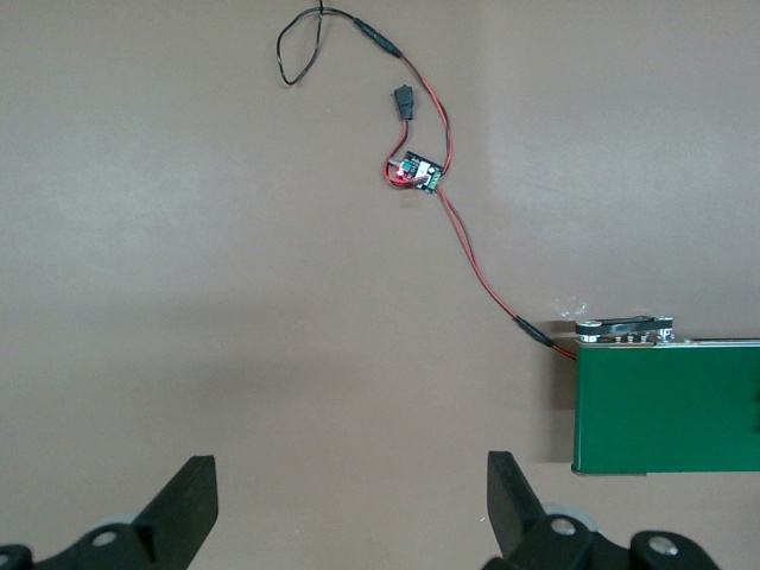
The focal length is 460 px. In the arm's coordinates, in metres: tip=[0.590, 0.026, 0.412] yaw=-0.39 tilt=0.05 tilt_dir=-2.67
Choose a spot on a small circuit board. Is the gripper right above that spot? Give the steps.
Small circuit board: at (416, 166)
Going straight down, the gripper lands at: (387, 296)
Gap right in the image ≈ 0.038 m
Gap up in the image ≈ 0.158 m
Image right, in the arm's axes = (cos(yaw), sin(yaw)) = (cos(-0.39), sin(-0.39)) = (0.925, -0.380)
Image up, in the arm's axes = (-sin(yaw), cos(yaw)) = (0.380, 0.925)
Move = gap right · image right + gap up · image up = 0.038 · (0.925, -0.380) + 0.158 · (0.380, 0.925) = (0.095, 0.132) m
New position = tip + move = (0.590, 0.026) + (0.095, 0.132) = (0.685, 0.158) m
Distance to move = √(0.095² + 0.132²) = 0.163 m
Lined up (within 0.02 m)? 0.163 ≥ 0.02, so no
